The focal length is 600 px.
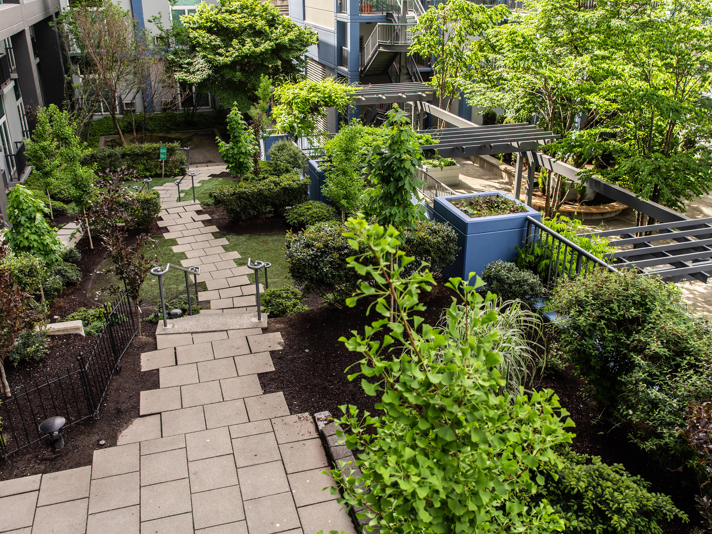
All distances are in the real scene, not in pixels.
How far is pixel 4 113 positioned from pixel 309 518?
14.0 m

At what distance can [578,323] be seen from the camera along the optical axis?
5.49 metres

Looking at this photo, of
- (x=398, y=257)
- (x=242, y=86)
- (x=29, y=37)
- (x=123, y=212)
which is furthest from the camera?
(x=242, y=86)

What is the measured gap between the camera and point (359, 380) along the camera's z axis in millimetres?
7241

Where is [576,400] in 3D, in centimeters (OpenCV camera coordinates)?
(233, 141, 637)

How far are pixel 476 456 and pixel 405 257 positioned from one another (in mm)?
916

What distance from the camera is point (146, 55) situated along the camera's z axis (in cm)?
2200

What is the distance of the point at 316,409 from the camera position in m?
6.61

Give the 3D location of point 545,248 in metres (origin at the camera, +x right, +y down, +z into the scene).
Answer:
(2.56, -0.26, 8.13)

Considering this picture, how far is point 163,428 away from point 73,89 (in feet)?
58.8

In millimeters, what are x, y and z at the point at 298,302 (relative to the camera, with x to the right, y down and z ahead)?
(-859, 520, 8908)

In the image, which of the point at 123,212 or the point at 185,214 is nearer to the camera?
the point at 123,212

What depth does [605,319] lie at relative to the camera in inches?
216

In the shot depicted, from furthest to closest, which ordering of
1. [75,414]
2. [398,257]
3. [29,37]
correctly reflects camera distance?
1. [29,37]
2. [75,414]
3. [398,257]

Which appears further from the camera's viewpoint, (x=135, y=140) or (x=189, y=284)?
(x=135, y=140)

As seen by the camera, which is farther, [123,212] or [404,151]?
[123,212]

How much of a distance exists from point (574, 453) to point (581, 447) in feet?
2.07

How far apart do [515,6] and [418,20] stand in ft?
24.7

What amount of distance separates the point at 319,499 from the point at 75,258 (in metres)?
7.69

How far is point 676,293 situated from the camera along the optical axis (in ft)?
18.8

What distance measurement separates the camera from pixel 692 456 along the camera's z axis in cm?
471

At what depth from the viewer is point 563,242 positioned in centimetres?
760

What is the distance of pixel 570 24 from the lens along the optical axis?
39.6ft
